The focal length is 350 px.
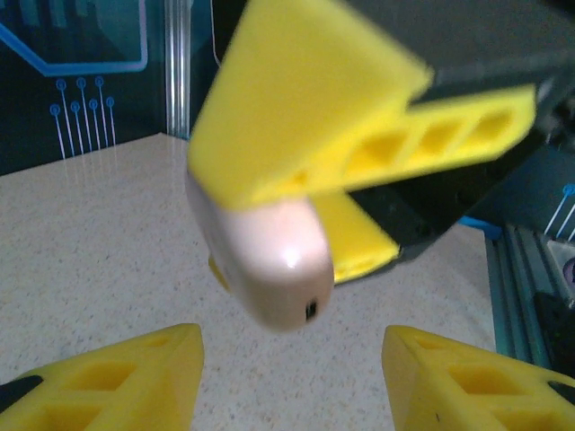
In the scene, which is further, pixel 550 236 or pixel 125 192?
pixel 550 236

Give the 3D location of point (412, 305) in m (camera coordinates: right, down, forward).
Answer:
(0.142, 0.103, 0.396)

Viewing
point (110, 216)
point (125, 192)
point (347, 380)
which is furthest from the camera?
point (125, 192)

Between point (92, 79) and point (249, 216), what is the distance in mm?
701

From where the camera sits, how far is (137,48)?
690mm

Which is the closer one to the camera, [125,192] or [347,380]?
[347,380]

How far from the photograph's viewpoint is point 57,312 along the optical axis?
12.62 inches

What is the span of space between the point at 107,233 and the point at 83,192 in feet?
0.412

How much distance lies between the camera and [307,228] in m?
0.067

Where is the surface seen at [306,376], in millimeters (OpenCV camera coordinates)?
(17, 138, 297)

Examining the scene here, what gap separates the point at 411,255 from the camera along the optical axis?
13.1 cm

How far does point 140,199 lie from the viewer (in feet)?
1.723

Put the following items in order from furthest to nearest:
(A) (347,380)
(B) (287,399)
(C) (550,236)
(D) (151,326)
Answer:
1. (C) (550,236)
2. (D) (151,326)
3. (A) (347,380)
4. (B) (287,399)

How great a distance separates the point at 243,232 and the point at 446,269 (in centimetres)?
46.5

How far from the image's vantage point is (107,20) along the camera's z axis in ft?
2.020

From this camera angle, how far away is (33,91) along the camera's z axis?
54.1 centimetres

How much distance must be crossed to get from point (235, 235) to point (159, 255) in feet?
1.246

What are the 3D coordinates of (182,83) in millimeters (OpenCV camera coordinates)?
(-235, -297, 783)

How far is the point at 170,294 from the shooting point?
361mm

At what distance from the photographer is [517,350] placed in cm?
37.0

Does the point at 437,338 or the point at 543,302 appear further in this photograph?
the point at 543,302

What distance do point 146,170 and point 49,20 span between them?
0.264 m

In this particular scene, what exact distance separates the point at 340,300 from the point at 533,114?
344 millimetres
